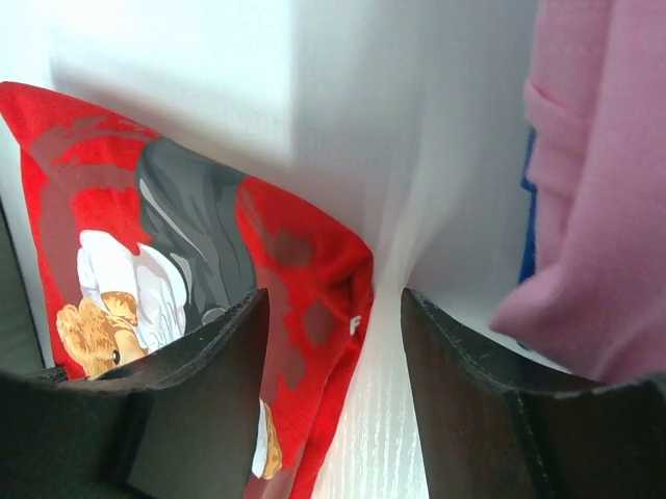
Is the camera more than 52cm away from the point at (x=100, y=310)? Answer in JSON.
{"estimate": false}
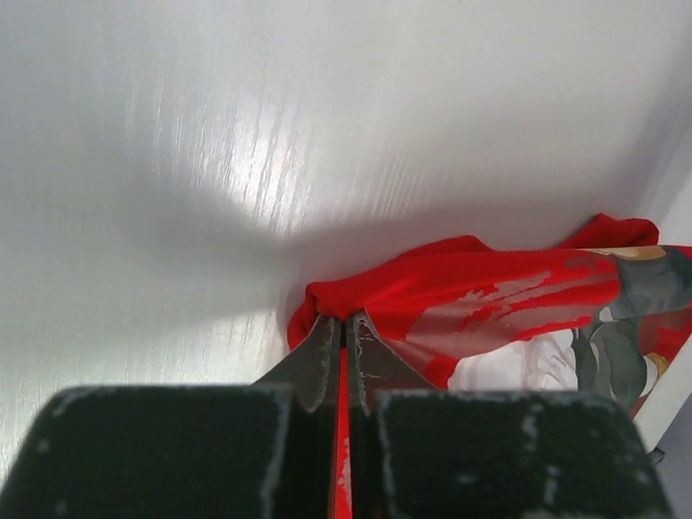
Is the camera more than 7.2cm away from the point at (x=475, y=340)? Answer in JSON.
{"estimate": true}
